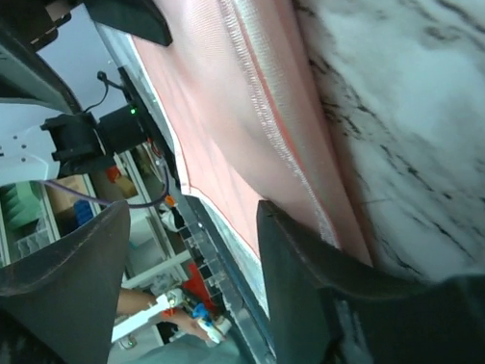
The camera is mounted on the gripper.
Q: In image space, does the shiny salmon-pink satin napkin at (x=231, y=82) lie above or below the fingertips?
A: The shiny salmon-pink satin napkin at (x=231, y=82) appears above the fingertips in the image.
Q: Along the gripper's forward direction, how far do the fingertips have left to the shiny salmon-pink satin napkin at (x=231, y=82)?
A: Approximately 14 millimetres.
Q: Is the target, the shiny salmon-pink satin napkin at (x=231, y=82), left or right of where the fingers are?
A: My answer: right.
